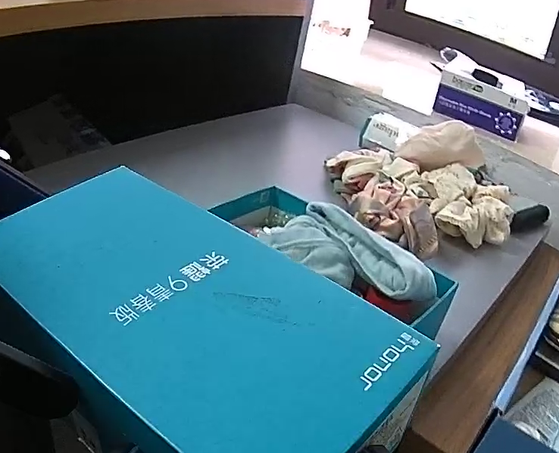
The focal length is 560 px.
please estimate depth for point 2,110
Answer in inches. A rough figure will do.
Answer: 41 inches
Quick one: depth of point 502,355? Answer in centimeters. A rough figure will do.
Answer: 43 centimeters
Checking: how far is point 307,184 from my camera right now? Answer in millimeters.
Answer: 583 millimeters
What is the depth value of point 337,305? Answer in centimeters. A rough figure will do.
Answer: 17 centimeters
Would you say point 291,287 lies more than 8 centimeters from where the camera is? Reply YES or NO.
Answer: YES
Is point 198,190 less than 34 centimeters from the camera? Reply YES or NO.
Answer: NO
